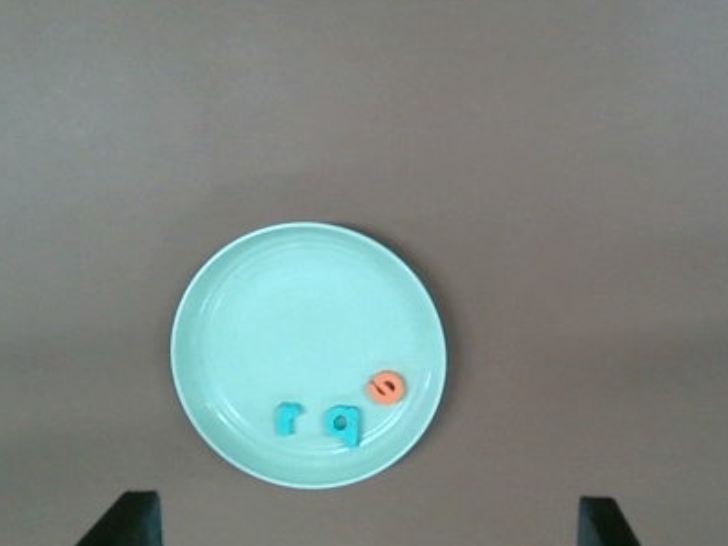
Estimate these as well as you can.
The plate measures 0.198 m across.
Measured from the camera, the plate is 0.529 m away.
